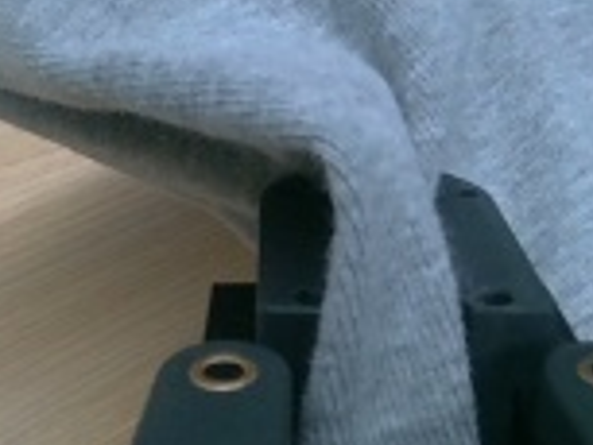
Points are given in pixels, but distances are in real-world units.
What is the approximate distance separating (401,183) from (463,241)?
1.2cm

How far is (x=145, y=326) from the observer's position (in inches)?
8.70

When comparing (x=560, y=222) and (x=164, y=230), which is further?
(x=164, y=230)

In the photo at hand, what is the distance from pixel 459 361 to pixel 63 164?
18.7 centimetres

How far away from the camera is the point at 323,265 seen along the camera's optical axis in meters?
0.087

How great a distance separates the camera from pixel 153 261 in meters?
0.233

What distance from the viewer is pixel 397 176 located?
0.280 ft

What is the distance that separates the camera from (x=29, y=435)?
7.88 inches

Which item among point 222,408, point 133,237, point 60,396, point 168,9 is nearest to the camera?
point 222,408

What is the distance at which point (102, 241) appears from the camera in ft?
0.764

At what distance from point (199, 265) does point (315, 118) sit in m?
0.153

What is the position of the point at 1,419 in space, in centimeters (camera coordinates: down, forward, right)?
(4.7, 20.1, -7.0)

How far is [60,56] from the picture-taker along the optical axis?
0.302ft

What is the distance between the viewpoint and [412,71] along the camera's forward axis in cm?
10.7

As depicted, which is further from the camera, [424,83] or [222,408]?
[424,83]

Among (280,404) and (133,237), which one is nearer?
(280,404)

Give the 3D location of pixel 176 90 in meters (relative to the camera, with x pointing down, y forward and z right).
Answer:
(-0.014, 0.088, -0.013)

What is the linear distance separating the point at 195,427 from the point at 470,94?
75mm

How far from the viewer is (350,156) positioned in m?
0.085

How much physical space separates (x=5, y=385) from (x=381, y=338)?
151mm

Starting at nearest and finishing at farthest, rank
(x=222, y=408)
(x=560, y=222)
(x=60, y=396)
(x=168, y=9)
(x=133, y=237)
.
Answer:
(x=222, y=408) → (x=168, y=9) → (x=560, y=222) → (x=60, y=396) → (x=133, y=237)

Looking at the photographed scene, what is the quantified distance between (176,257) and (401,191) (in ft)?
0.514

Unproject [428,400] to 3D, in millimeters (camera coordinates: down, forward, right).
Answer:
(16, 78, 12)
